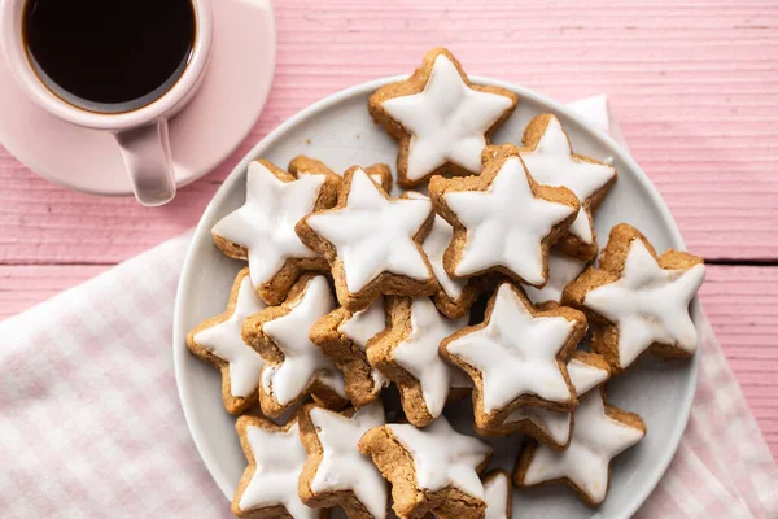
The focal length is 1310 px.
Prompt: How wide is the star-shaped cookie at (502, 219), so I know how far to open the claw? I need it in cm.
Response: 4.8

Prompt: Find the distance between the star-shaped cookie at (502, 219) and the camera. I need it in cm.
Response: 47.1

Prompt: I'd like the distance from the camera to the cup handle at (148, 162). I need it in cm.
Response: 47.9

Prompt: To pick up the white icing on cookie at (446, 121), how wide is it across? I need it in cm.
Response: 4.2

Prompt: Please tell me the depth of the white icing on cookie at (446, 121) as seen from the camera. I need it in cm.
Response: 50.9

